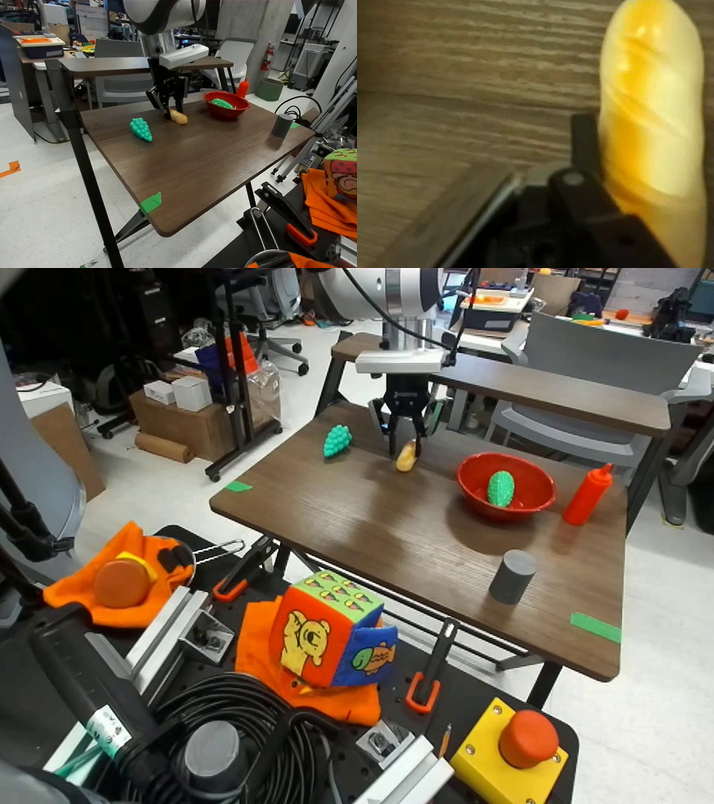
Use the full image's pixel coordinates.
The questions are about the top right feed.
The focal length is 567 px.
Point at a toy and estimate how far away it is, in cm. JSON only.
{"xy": [652, 97], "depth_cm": 15.4}
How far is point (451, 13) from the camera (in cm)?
19.6
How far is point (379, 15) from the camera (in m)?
0.201
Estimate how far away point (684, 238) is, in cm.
9.9
